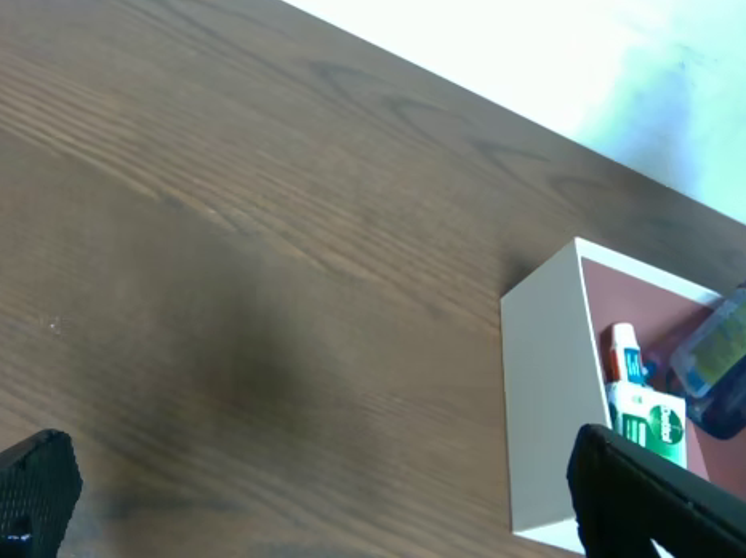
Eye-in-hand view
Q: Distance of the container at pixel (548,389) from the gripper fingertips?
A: About 313 millimeters straight-line.
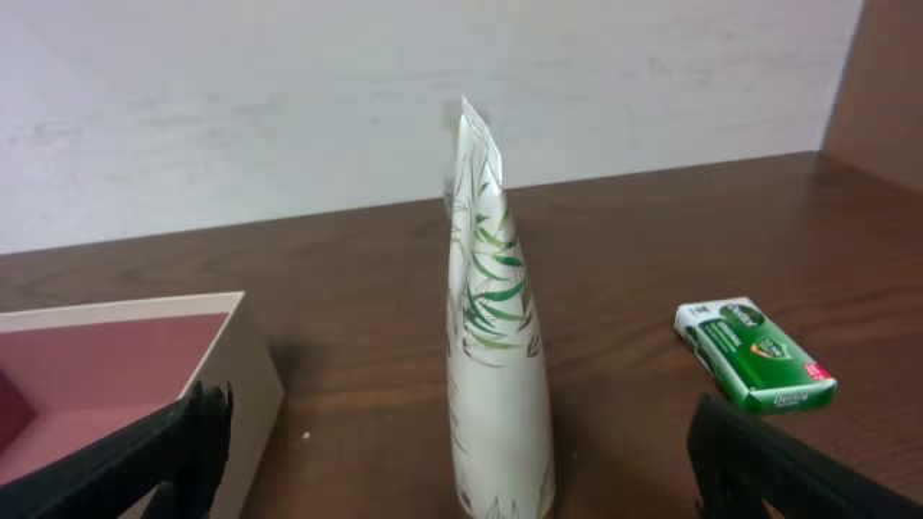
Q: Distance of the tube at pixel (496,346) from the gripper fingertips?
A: About 77 millimeters straight-line.
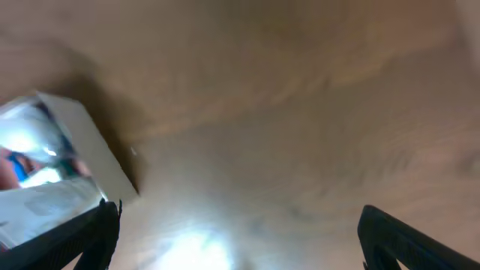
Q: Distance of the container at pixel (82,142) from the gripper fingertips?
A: About 329 millimeters straight-line.
